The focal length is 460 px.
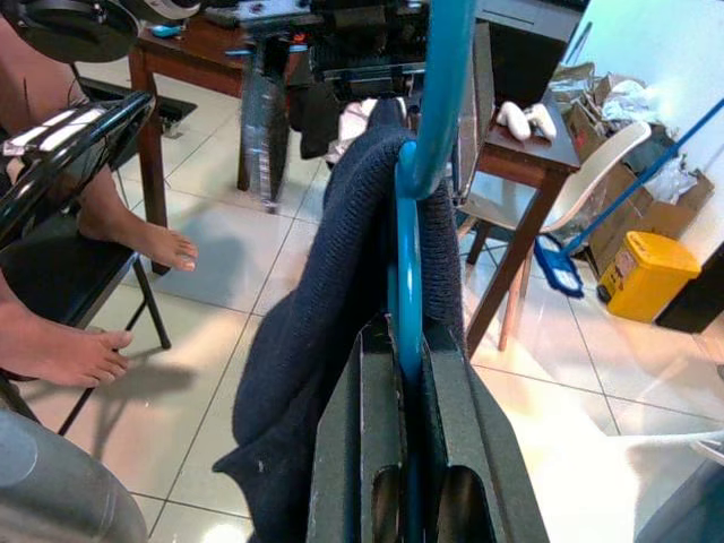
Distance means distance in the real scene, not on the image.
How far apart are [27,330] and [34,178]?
252mm

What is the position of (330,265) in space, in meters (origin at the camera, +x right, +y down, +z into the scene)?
(-0.007, 0.000, 0.105)

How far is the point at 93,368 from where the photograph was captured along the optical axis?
2.449ft

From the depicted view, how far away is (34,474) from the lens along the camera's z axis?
380mm

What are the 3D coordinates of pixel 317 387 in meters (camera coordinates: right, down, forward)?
(-0.013, 0.035, 0.130)

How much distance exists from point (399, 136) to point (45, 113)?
2.993 ft

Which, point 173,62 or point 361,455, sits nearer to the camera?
point 361,455

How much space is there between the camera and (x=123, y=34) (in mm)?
296

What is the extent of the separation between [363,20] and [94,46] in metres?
0.22

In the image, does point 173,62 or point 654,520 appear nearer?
point 654,520

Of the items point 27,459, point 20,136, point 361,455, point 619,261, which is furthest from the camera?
point 619,261

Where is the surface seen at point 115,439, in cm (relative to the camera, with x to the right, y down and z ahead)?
(-55.6, 39.6, 102.9)

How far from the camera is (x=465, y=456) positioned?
6.4cm

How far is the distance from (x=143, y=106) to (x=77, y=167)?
0.16 metres

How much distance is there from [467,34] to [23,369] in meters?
0.87

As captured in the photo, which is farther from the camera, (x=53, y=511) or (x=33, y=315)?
(x=33, y=315)

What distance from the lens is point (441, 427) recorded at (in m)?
0.07

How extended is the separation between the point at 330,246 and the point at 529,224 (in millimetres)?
982

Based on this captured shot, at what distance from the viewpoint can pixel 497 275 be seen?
106.6cm

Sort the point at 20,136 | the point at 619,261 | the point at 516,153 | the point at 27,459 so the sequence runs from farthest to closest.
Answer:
the point at 619,261 → the point at 516,153 → the point at 20,136 → the point at 27,459

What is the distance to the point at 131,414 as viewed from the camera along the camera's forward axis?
3.538 feet

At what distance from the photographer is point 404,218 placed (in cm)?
8.9

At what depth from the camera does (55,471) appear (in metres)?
0.40
